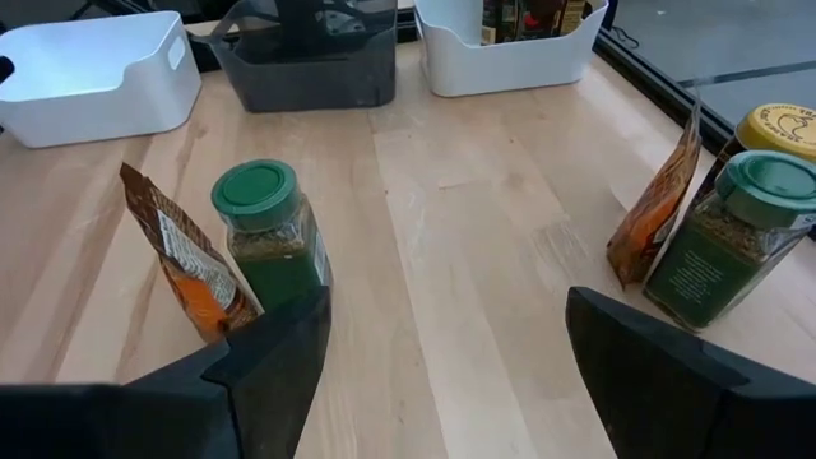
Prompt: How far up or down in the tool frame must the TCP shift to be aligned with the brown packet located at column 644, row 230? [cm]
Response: It's 3 centimeters down in the gripper's frame.

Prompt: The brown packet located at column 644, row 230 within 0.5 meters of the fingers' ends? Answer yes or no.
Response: Yes.

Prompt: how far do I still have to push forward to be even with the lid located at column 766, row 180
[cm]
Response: The lid located at column 766, row 180 is 10 centimeters ahead.

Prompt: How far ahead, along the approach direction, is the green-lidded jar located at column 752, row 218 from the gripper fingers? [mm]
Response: About 92 millimeters, forward only.

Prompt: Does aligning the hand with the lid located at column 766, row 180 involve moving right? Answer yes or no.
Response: Yes.

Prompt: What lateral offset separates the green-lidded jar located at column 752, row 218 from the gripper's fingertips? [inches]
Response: Best guess: 6 inches to the right.

